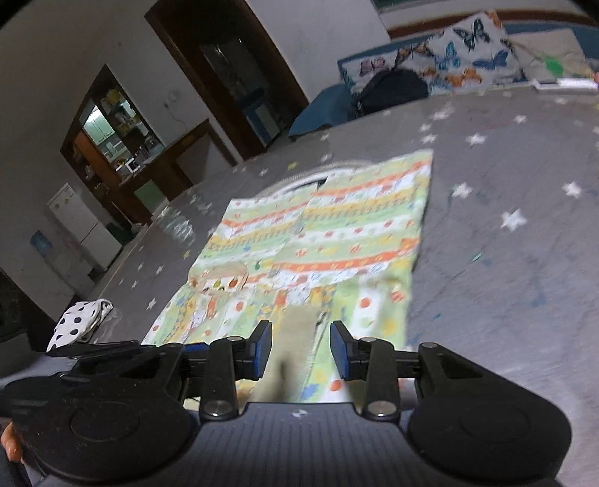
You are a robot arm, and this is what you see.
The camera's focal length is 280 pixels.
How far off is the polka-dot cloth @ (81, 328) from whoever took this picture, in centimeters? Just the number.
43.5
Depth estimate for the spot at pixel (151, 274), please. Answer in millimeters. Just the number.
488
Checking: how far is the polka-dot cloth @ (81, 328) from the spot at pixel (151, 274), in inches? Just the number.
8.3
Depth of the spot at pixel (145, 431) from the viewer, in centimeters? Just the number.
4.2
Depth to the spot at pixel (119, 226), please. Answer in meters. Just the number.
3.769
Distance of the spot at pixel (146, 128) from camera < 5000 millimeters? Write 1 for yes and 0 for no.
1
